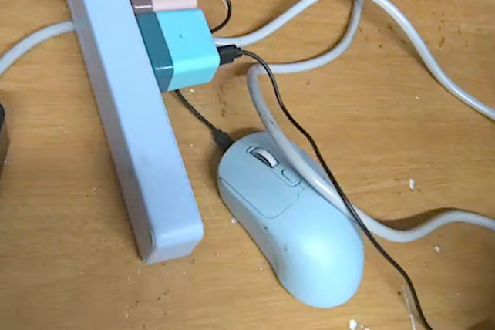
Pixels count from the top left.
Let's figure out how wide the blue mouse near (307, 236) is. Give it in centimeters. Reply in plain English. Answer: Just about 4.3 centimeters.
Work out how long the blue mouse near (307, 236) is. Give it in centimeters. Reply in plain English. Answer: Estimated 10.4 centimeters.
